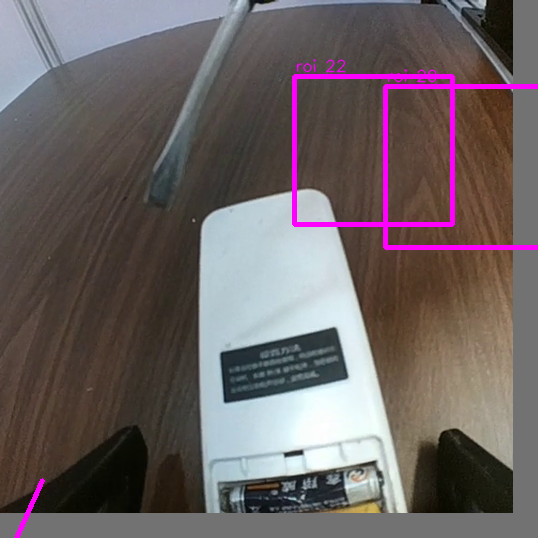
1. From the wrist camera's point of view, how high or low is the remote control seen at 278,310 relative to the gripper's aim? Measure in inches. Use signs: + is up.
1.1
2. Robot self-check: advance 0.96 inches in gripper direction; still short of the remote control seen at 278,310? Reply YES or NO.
YES
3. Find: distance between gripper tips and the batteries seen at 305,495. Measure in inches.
0.6
